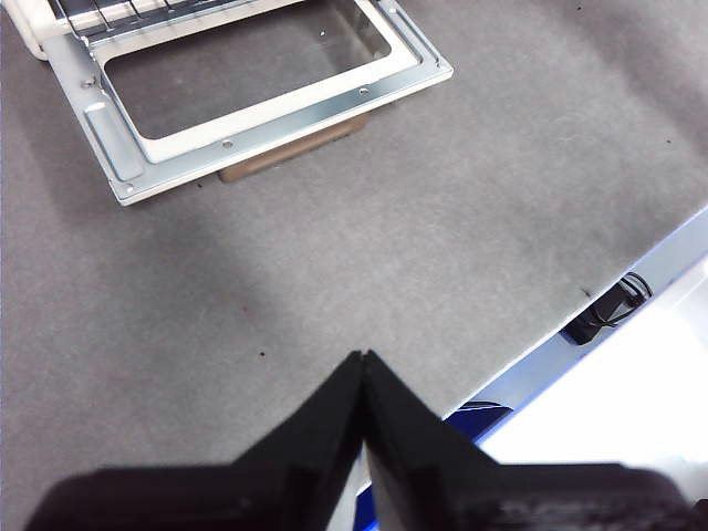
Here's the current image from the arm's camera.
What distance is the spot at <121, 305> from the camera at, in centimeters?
35.8 cm
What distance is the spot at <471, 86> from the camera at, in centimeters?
48.7 cm
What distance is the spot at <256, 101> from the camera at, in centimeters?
44.2 cm
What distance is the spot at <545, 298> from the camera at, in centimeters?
41.2 cm
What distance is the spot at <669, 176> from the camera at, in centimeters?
48.2 cm
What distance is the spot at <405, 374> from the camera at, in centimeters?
37.0 cm
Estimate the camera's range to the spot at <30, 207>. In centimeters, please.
37.5 cm
